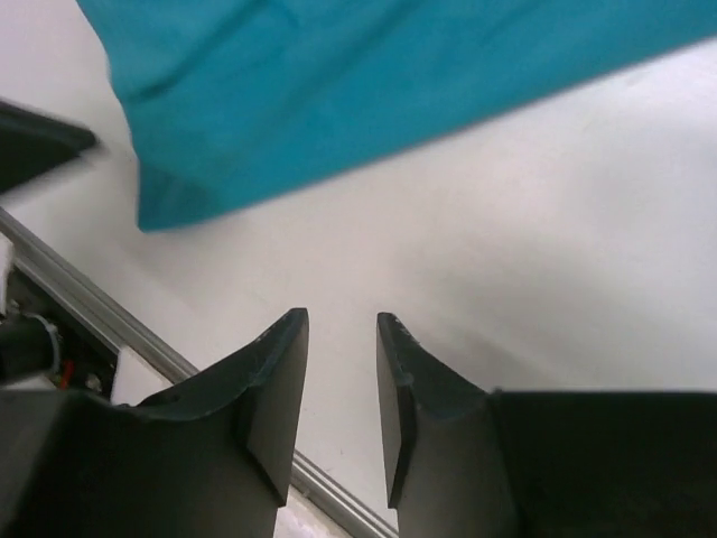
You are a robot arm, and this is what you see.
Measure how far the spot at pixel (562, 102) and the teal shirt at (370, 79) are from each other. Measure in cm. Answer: 10.8
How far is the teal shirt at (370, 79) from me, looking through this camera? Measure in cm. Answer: 25.7
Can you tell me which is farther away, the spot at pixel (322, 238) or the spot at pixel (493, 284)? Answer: spot at pixel (322, 238)
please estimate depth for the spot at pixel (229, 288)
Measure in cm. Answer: 34.3
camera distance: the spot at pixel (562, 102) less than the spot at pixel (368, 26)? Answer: yes
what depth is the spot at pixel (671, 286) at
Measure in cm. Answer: 20.4
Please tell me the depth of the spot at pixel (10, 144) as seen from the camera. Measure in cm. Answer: 22.7
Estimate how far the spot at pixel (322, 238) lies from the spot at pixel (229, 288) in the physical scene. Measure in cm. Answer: 9.8
